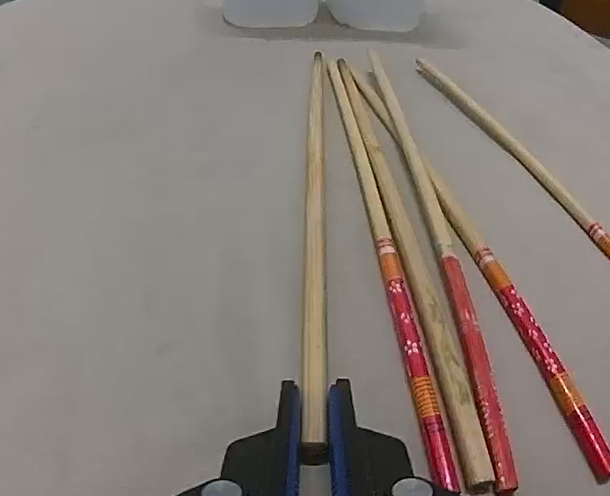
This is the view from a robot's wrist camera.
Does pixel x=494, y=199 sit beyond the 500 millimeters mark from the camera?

No.

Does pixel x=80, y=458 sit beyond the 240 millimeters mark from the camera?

No.

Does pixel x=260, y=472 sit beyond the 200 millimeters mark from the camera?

No.

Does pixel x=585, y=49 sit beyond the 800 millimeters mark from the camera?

No.

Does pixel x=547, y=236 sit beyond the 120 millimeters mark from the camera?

Yes.

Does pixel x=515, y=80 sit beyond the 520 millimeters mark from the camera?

No.

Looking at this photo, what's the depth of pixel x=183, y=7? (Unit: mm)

I'd estimate 347 millimeters.

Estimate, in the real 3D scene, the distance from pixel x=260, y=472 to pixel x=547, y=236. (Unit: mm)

About 153 millimeters, straight-line.

